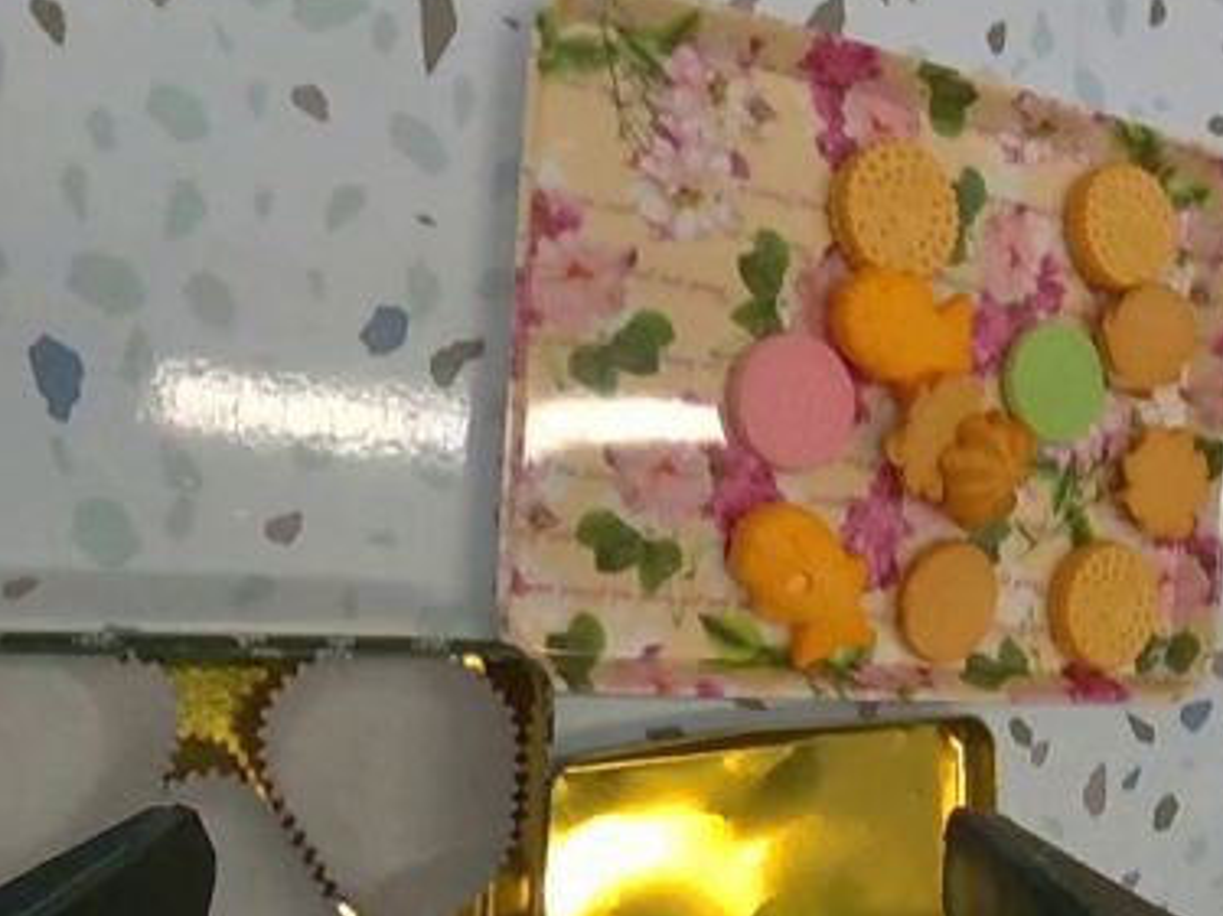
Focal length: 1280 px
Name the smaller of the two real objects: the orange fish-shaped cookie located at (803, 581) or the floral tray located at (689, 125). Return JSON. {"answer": "orange fish-shaped cookie"}
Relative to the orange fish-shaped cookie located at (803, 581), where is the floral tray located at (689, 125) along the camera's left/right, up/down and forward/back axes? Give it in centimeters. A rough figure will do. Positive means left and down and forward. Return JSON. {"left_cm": 4, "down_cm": -14, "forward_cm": -1}
